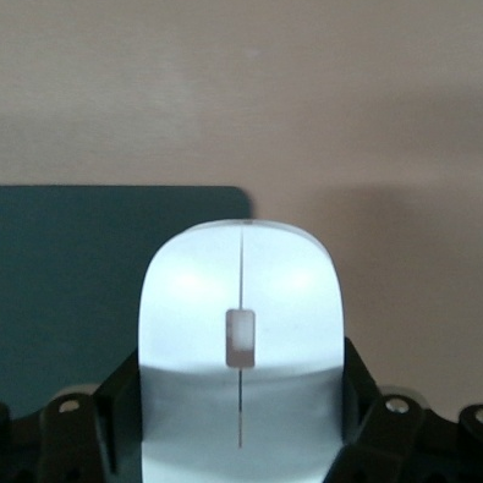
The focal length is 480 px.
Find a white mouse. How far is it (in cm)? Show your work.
Position in the image: (241, 311)
Edge pixels: (138, 351), (342, 351)
Apparent size = 342 − 138 = 204 px
Actual size ≈ 5.4 cm
Depth = focal length × actual size / apparent size = 480 × 5.4 / 204 = 12.7 cm
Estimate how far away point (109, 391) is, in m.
0.122
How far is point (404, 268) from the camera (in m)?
0.231
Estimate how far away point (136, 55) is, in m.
0.230
